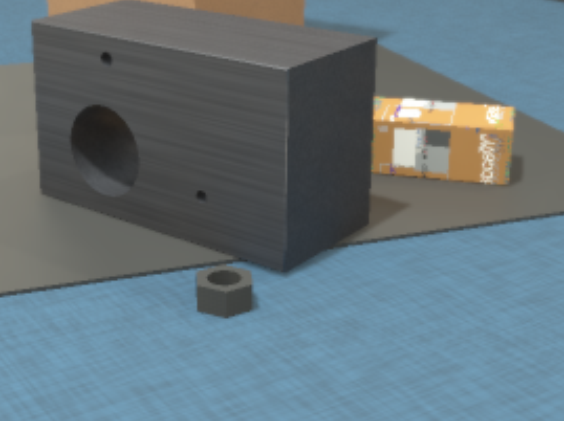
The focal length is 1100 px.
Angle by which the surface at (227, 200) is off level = 90 deg
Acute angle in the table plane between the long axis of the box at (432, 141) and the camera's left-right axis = 12 deg
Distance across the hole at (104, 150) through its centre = 33 millimeters
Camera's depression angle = 22 deg
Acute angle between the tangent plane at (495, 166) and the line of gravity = 0 deg
